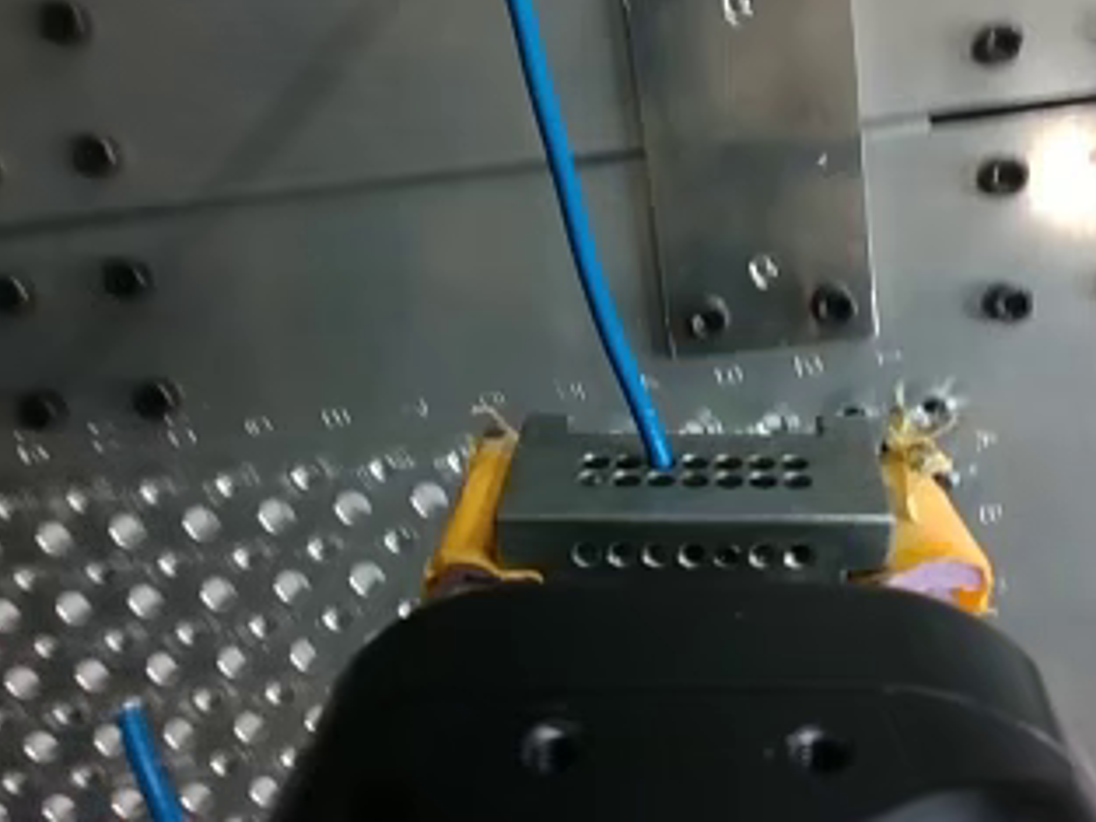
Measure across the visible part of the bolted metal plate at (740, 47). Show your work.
True size ~ 4.9 cm
Edge pixels: (651, 170), (860, 153)
Apparent size = sqrt((860 - 651)**2 + (170 - 153)**2) = 210 px
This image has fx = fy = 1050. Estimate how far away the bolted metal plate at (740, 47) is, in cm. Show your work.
Distance from the camera = focal length * true size / apparent size = 1050 * 4.9 / 210 = 24.5 cm
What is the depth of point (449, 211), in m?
0.25
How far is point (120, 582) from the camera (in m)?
0.28
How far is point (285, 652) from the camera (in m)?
0.28
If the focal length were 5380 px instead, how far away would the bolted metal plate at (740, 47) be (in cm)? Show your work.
Distance from the camera = focal length * true size / apparent size = 5380 * 4.9 / 210 = 125.5 cm
